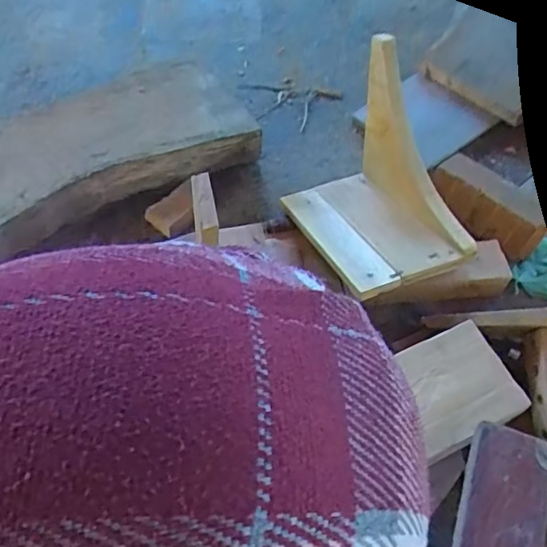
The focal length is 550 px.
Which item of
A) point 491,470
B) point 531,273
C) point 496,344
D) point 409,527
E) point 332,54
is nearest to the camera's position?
point 409,527

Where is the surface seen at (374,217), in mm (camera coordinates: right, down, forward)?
(126, -70, 679)

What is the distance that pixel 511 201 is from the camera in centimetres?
67.1

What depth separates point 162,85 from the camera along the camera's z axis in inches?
30.98

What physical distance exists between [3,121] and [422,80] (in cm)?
64.8

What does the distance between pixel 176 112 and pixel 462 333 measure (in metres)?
0.49

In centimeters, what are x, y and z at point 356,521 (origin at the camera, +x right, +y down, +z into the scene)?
(1.4, 4.1, 9.1)

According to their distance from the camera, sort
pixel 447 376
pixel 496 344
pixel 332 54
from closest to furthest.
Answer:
pixel 447 376
pixel 496 344
pixel 332 54

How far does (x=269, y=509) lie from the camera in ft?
0.26

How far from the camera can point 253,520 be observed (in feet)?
0.26

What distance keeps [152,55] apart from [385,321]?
2.024 feet

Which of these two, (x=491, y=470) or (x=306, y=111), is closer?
(x=491, y=470)

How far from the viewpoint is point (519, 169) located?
79.6 centimetres

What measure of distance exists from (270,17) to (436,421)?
805 mm

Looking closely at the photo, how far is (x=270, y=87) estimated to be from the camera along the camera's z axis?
89.0cm

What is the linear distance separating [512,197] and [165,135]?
1.476ft

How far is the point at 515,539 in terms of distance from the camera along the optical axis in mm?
369

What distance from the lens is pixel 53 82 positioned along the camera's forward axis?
0.88 m

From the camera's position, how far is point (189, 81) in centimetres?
77.9

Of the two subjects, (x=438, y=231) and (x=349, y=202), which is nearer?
(x=438, y=231)

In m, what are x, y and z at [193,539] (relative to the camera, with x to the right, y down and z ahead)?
(-0.011, 0.037, 0.076)

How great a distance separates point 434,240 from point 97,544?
605 millimetres

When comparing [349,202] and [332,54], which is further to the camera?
[332,54]
